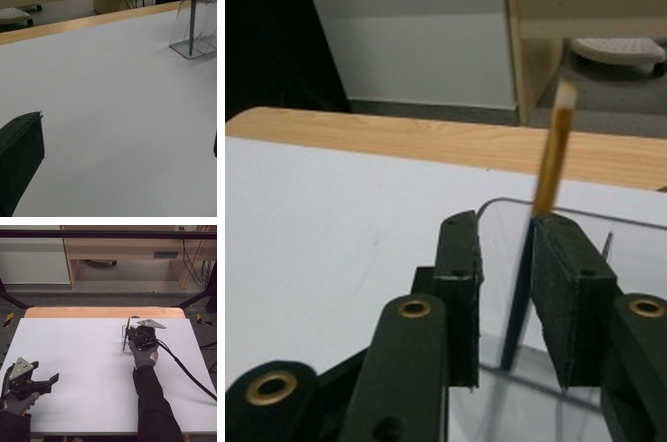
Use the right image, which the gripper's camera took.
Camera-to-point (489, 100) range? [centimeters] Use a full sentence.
The scene depth at point (489, 100) is 148cm.
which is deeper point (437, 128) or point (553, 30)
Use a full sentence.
Of point (437, 128) and point (553, 30), the one sitting further away is point (553, 30).
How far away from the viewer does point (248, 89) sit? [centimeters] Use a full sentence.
The distance from the camera to point (248, 89) comes out to 136cm.
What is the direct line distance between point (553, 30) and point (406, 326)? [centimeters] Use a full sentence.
Point (553, 30) and point (406, 326) sit about 137cm from each other.
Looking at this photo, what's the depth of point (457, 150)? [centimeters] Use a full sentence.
The estimated depth of point (457, 150) from the camera is 39cm.
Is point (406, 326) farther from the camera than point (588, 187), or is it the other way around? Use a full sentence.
When point (406, 326) and point (588, 187) are compared by camera distance, the farther is point (588, 187).
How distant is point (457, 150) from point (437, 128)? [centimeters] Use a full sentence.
Measured in 3D, the distance from point (437, 128) to point (457, 150) is 5cm.
